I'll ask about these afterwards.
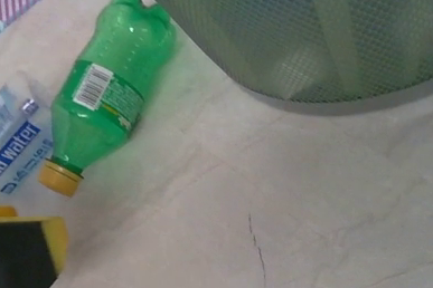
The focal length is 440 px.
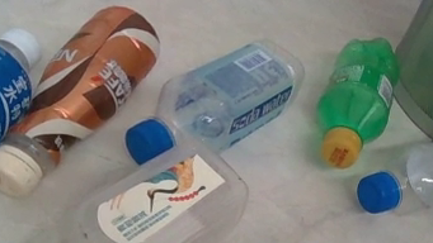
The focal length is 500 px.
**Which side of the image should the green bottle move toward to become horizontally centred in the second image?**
Left.

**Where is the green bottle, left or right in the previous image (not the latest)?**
Left.

